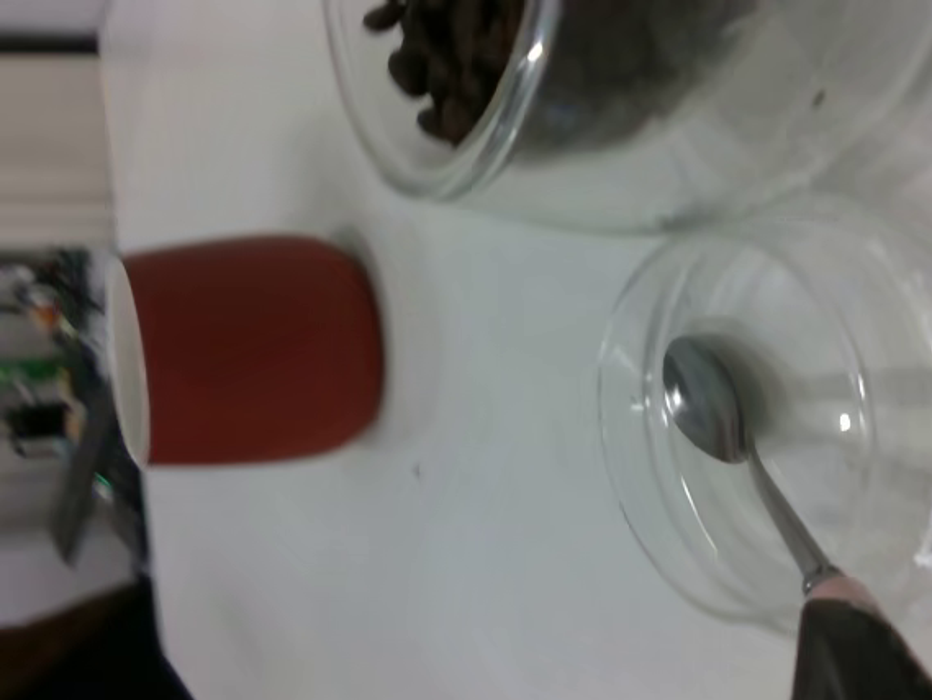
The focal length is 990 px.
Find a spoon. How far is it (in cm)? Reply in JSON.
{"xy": [713, 404], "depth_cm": 19.5}
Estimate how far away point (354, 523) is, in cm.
43.1
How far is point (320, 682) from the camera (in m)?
0.507
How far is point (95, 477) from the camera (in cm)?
150.7
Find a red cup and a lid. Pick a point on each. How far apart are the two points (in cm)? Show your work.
Red cup: pixel (246, 350), depth ≈ 35.8 cm
Lid: pixel (919, 410), depth ≈ 16.7 cm
Gap across the image ≈ 16.5 cm
Depth gap = 35.8 - 16.7 = 19.1 cm
Straight-line distance = √(gap across the image² + depth gap²) = √(16.5² + 19.1²) = 25.2 cm
